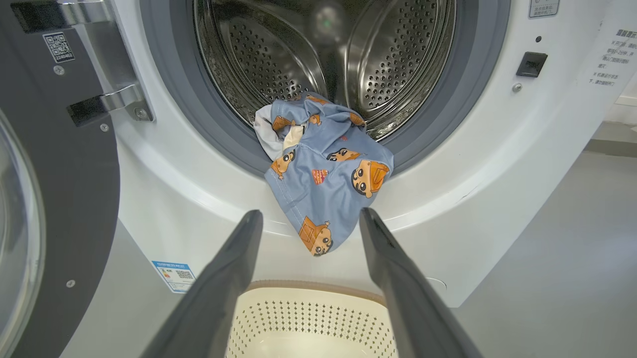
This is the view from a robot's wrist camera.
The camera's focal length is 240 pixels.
- distance from camera to the surface at column 455, row 260: 364 millimetres
- the whole washing machine door @ column 75, row 199 depth value: 193 millimetres
- camera range to the surface at column 161, row 184: 293 millimetres
- the surface at column 495, row 198 distance from viewpoint: 289 millimetres
- the whole washing machine door @ column 75, row 199 ↔ the surface at column 277, row 160 distance: 183 millimetres
- farther of the surface at column 277, row 160 and the surface at column 412, row 53: The surface at column 412, row 53
- estimated depth of the surface at column 265, row 192: 322 millimetres
- the surface at column 222, row 96 range from camera: 324 millimetres
